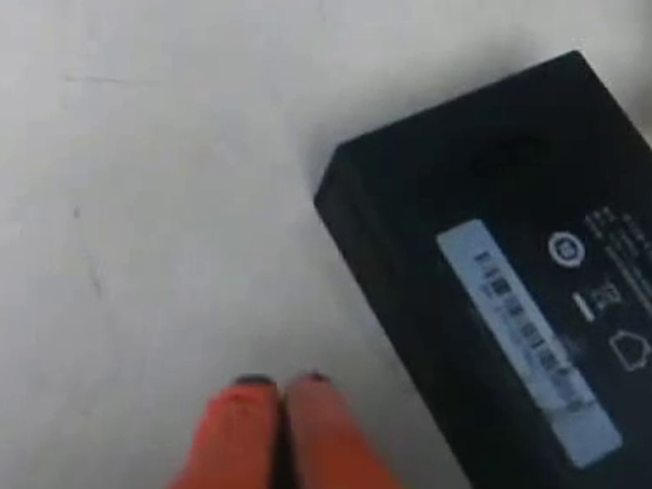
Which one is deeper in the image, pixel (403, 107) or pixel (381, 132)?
pixel (403, 107)
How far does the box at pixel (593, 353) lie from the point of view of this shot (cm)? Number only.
13.7
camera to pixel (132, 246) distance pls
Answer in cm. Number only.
15.5
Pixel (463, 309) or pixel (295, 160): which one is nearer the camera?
pixel (463, 309)
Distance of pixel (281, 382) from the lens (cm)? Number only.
15.2
